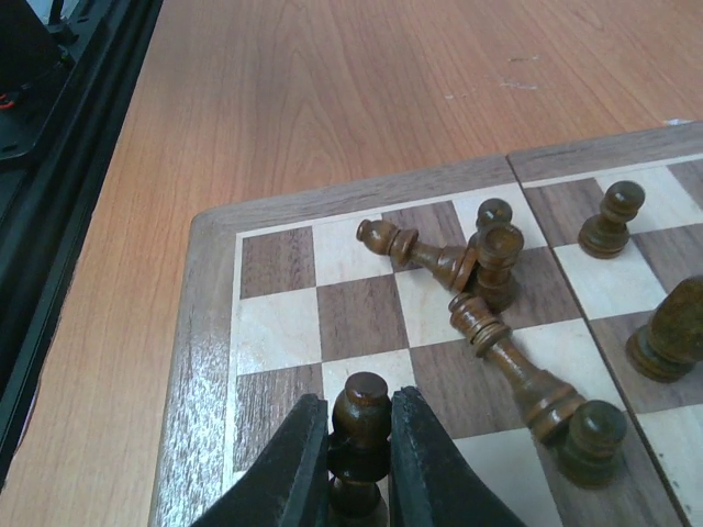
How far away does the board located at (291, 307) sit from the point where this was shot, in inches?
6.3 in
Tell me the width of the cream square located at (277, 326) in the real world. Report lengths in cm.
3.2 cm
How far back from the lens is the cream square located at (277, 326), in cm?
15.6 cm
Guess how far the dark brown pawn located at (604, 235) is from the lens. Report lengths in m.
0.146 m
